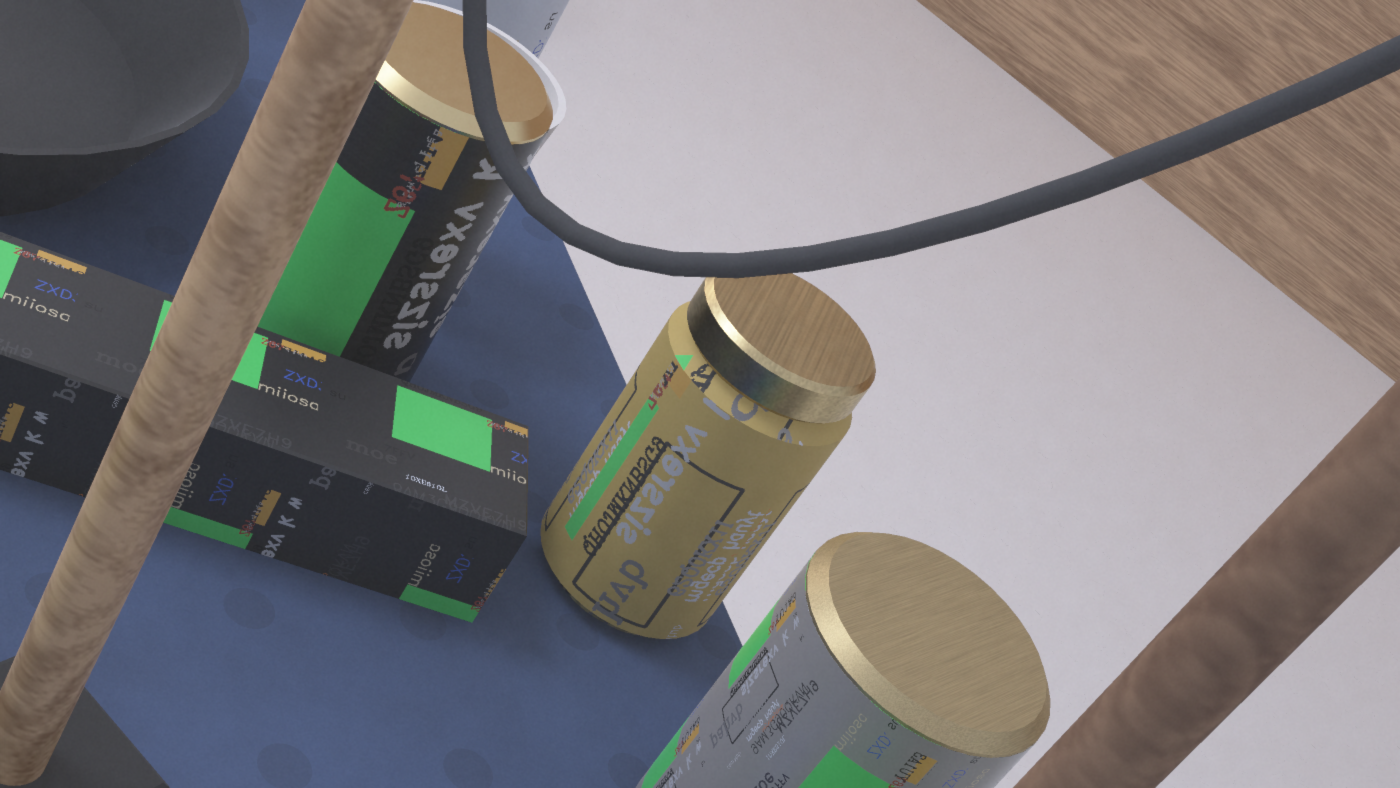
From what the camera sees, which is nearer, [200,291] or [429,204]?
[200,291]

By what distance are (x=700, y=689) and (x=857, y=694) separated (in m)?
0.143

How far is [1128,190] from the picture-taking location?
3.026 meters

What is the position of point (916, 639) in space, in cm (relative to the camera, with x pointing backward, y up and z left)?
(-46.0, -6.2, -5.5)

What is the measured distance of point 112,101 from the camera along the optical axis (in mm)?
649

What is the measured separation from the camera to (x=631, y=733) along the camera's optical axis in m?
0.548

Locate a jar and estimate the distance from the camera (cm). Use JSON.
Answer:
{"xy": [706, 452], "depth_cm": 53.2}

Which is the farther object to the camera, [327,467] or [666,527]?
[666,527]

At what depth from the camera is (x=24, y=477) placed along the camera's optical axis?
1.648 feet

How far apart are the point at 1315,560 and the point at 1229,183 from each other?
115.29 inches

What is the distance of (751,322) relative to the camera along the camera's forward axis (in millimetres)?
528

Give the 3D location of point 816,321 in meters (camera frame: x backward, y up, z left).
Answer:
(-0.549, 0.022, -0.035)

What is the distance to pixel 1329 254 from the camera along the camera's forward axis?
9.767 feet

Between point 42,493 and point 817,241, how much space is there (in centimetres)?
185.0

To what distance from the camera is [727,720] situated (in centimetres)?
47.6

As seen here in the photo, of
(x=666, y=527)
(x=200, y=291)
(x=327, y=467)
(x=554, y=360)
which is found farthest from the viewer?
(x=554, y=360)

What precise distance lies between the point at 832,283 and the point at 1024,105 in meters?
0.988

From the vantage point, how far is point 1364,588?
235.2 centimetres
